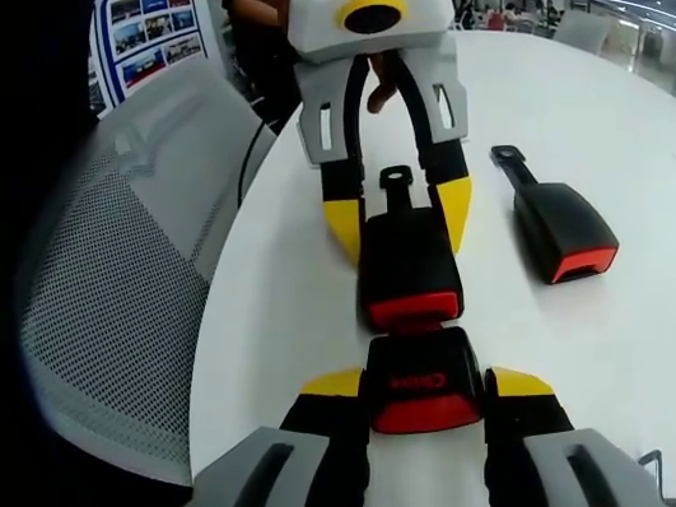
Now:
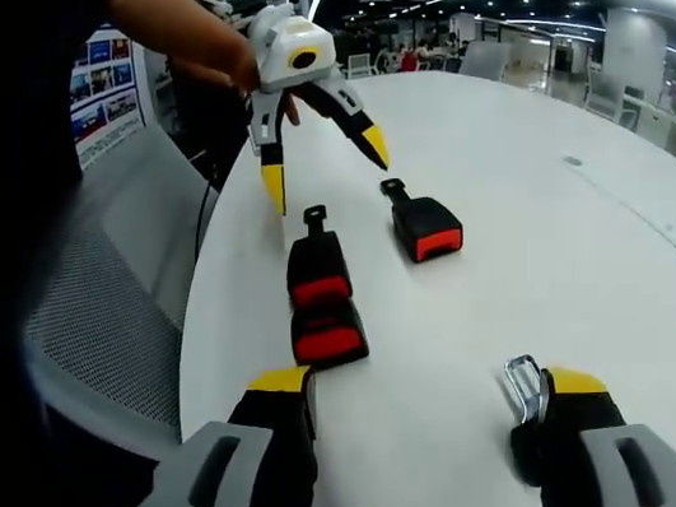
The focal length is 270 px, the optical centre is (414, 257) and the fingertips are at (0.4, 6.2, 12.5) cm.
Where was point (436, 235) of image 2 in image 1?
[587, 252]
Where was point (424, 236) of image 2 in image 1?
[572, 252]
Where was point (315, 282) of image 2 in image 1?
[409, 297]
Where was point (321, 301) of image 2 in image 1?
[417, 328]
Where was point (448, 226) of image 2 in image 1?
[604, 242]
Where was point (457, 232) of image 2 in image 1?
[612, 252]
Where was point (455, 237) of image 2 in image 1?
[607, 258]
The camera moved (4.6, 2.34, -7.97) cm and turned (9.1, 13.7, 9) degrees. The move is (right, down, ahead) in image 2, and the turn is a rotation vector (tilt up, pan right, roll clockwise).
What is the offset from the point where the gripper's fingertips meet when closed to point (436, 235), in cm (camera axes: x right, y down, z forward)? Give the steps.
Same point in image 1: (587, 252)
Lens distortion: too large to triangulate
Depth by eye ~ 22.7 cm
Right of the camera = (x - centre x) * depth / focal length = (436 - 414) * 22.7 / 270 = 1.8 cm
Down from the camera = (y - centre y) * depth / focal length = (235 - 257) * 22.7 / 270 = -1.8 cm
Offset = (right, down, depth) - fingertips = (1.8, -1.8, 22.7) - (0.4, 6.2, 12.5) = (1.4, -8.0, 10.2) cm
Would the fingertips close on that exact spot? no
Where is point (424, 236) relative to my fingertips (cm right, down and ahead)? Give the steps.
Same point in image 1: (572, 252)
Lens distortion: too large to triangulate
Depth by eye ~ 22.4 cm
Right of the camera = (x - centre x) * depth / focal length = (424 - 414) * 22.4 / 270 = 0.8 cm
Down from the camera = (y - centre y) * depth / focal length = (236 - 257) * 22.4 / 270 = -1.7 cm
Offset = (right, down, depth) - fingertips = (0.8, -1.7, 22.4) - (0.4, 6.2, 12.5) = (0.4, -7.9, 9.9) cm
Would the fingertips close on that exact spot? no
